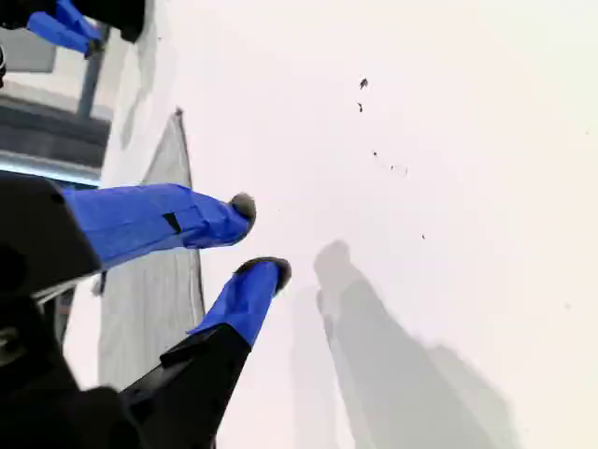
[INFO] farther from viewpoint the spot at pixel (472, 364) vs the spot at pixel (438, 67): The spot at pixel (438, 67)
[INFO] true distance the spot at pixel (481, 73) to the spot at pixel (223, 171): 17 cm
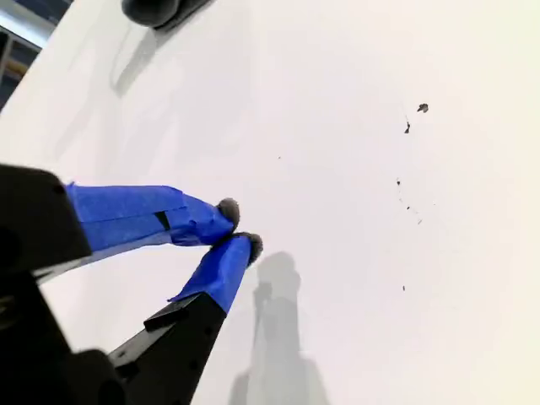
[INFO] farther from viewpoint the spot at pixel (126, 136) vs the spot at pixel (120, 313): The spot at pixel (126, 136)
[INFO] true distance the spot at pixel (324, 298) to the spot at pixel (395, 240): 3 cm
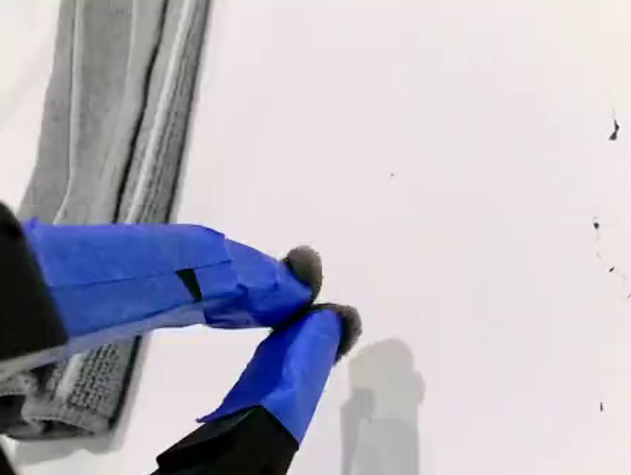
[INFO] farther from viewpoint the spot at pixel (408, 28) vs the spot at pixel (492, 80): The spot at pixel (408, 28)
[INFO] true distance the spot at pixel (427, 446) to the spot at pixel (580, 108): 8 cm
